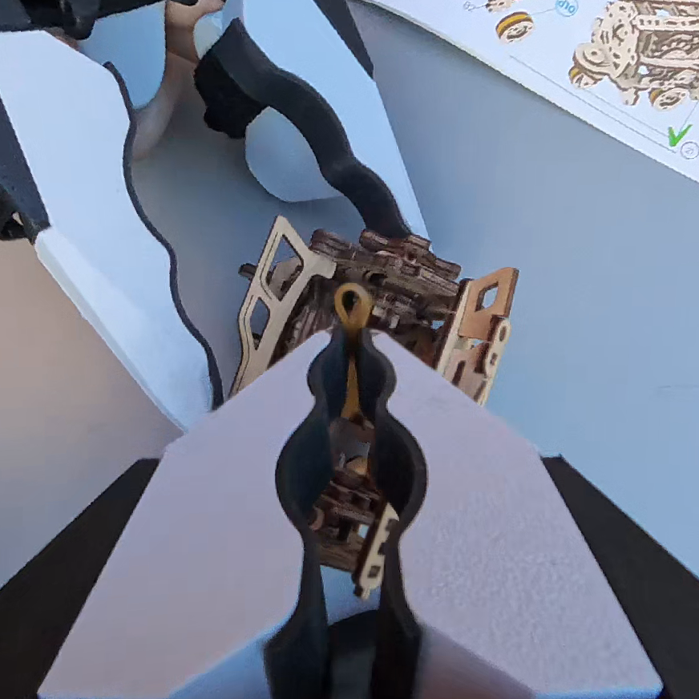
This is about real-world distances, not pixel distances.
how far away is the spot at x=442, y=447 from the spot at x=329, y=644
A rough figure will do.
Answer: 5 inches
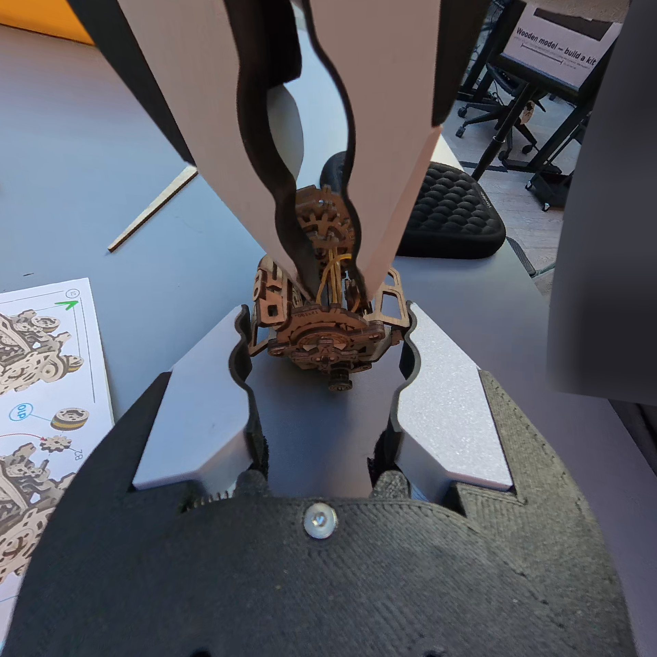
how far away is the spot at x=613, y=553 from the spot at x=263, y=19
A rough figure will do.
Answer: 11 inches
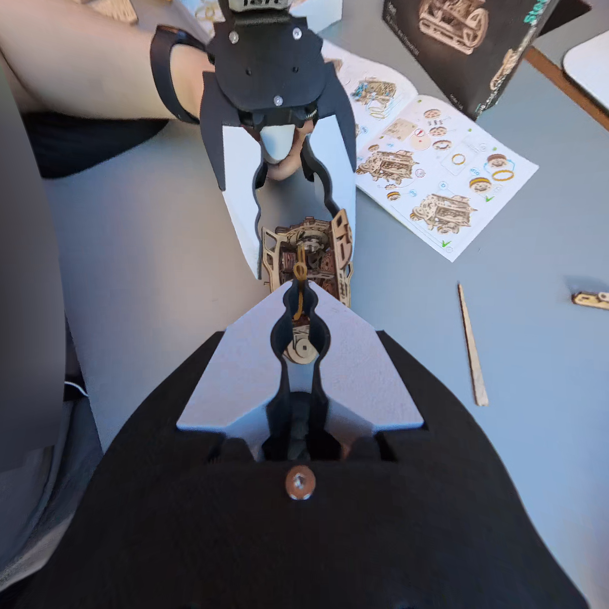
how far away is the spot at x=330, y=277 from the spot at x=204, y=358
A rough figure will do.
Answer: 5 inches
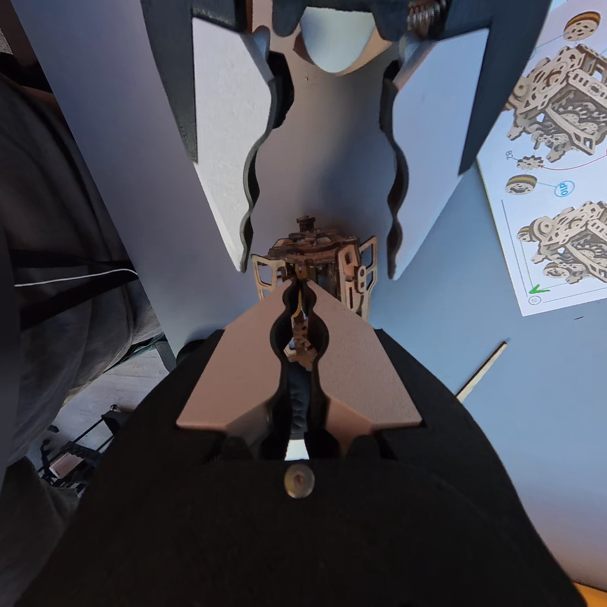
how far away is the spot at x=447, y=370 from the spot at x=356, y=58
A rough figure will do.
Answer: 8 inches
